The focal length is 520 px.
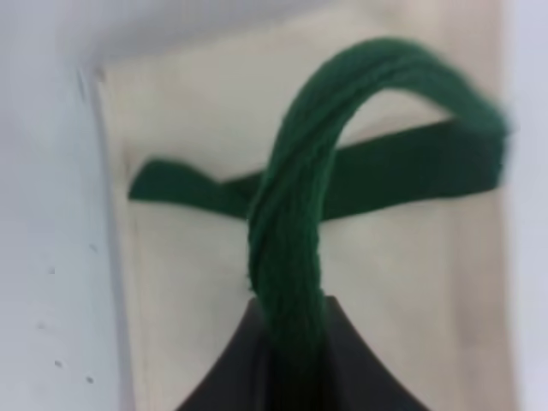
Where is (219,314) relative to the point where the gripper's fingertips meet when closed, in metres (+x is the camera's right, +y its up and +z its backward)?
(-0.042, -0.038, -0.213)

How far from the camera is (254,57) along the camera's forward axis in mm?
335

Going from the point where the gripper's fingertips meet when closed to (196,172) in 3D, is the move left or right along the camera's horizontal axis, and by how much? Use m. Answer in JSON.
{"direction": "left", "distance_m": 0.056}

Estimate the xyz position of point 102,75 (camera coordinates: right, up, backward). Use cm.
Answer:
(-11.4, 8.6, -33.7)

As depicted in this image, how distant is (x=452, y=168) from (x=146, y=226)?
19.7 centimetres

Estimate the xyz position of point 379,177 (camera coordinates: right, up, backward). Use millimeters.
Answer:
(63, 19, -325)

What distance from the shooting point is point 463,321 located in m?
0.331

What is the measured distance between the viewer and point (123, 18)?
1.105 feet

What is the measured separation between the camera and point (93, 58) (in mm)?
337

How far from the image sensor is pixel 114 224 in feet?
1.114

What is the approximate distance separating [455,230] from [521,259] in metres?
0.046

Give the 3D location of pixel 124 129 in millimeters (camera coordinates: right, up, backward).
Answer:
(-100, 51, -338)

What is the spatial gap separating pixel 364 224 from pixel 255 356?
24.3 centimetres

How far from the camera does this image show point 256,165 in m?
0.335

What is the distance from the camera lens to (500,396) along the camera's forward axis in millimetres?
335

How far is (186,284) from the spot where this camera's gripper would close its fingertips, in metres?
0.222

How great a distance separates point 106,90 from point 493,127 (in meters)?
0.246

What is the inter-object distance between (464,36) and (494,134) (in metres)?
0.066

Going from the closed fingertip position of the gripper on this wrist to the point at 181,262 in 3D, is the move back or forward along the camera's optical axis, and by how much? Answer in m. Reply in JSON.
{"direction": "forward", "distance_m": 0.212}

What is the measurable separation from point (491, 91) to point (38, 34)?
291 millimetres

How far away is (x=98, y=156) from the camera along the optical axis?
1.112 ft

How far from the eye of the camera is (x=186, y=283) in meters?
0.336
